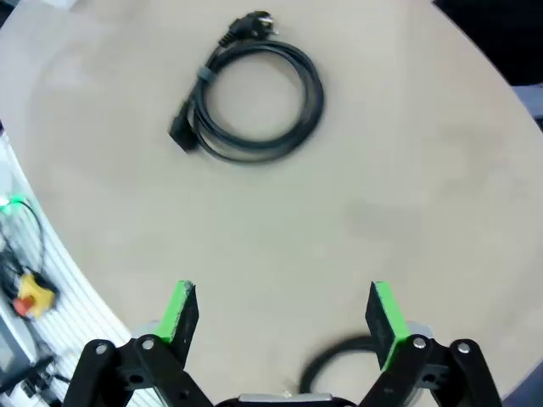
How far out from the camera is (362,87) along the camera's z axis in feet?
1.037

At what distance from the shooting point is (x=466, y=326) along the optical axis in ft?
1.034

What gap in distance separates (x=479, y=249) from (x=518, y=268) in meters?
0.074

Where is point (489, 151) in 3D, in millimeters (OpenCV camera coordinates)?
(258, -70, 298)

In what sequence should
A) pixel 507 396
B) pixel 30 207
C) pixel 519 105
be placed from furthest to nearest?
pixel 30 207 > pixel 507 396 > pixel 519 105

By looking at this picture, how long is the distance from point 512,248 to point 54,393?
42.28 inches

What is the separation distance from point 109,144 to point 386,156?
0.344 meters

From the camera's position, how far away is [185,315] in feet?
0.421

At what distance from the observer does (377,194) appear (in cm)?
32.2

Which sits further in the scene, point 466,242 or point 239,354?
point 239,354

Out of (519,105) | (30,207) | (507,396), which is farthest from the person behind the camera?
(30,207)

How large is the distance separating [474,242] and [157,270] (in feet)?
1.274

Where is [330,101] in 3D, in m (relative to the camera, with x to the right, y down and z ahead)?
(0.063, -0.120, 0.323)

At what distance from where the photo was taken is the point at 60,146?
37.7cm

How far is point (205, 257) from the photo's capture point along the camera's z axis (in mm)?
353

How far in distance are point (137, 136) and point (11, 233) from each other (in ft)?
1.830

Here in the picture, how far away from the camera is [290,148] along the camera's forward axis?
0.326 meters

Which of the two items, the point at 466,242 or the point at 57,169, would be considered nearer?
the point at 466,242

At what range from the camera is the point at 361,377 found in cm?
33.8

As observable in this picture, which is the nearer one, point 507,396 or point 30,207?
point 507,396

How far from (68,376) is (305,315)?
68.1 cm

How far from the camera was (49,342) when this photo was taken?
1.911ft

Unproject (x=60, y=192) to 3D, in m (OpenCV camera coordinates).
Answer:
(-0.314, -0.027, 0.380)
